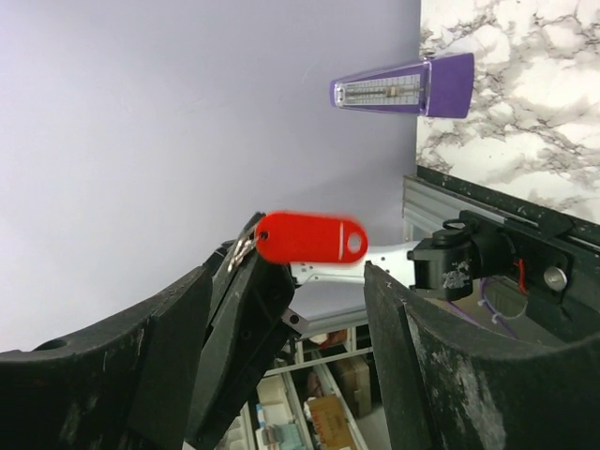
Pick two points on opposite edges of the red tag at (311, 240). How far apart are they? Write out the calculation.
Real span ≈ 2.1 cm
Edge pixels: (311, 215), (311, 262)
Apparent span = 262 - 215 = 47 px
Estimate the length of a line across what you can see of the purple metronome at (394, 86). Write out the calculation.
Real span ≈ 21.0 cm
Edge pixels: (330, 86), (472, 86)
Apparent span = 472 - 330 = 142 px
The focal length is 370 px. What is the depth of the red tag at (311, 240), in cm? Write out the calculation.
Depth = focal length × real span / apparent span = 370 × 2.1 / 47 = 16.5 cm
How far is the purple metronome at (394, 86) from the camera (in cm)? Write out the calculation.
Depth = focal length × real span / apparent span = 370 × 21.0 / 142 = 54.7 cm
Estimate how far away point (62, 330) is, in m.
0.695
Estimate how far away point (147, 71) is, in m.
0.587
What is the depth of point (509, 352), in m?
0.062
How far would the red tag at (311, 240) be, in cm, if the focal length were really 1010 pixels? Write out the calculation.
Depth = focal length × real span / apparent span = 1010 × 2.1 / 47 = 45.1 cm
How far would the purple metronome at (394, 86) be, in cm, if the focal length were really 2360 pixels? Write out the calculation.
Depth = focal length × real span / apparent span = 2360 × 21.0 / 142 = 349.0 cm
